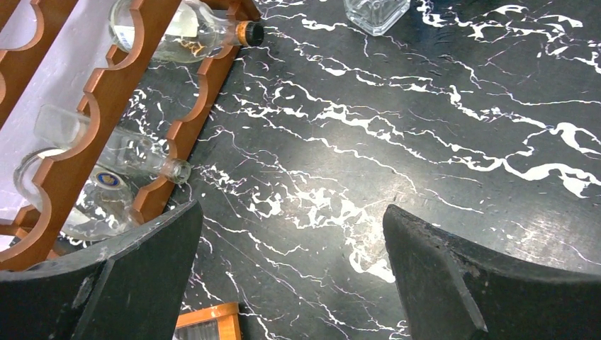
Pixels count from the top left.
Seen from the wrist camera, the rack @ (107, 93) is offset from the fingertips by 180 millimetres to the left.
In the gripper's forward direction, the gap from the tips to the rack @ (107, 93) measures 167 millimetres.
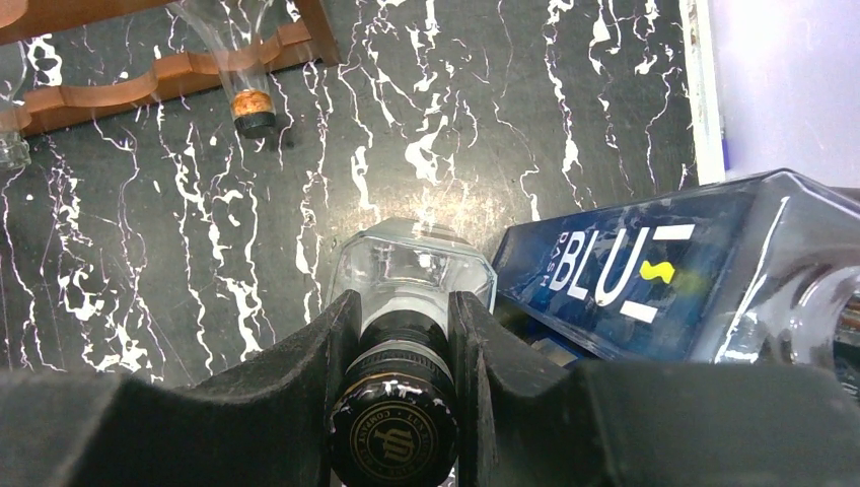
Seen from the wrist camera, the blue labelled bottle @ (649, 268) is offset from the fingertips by 73 millimetres to the right.
